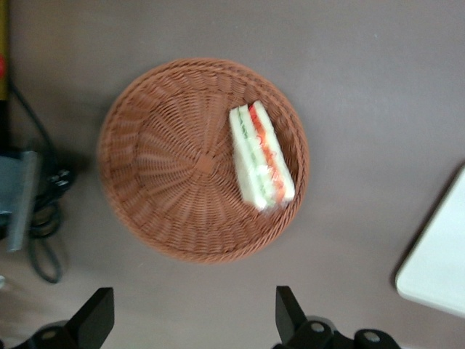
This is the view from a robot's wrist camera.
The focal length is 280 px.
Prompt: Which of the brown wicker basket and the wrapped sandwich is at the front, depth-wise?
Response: the wrapped sandwich

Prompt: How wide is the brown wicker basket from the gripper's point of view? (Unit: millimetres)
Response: 287 mm

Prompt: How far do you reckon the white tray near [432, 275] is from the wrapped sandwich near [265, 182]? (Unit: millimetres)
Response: 385 mm

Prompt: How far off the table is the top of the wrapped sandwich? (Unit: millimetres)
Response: 120 mm

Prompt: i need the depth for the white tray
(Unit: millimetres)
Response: 490 mm

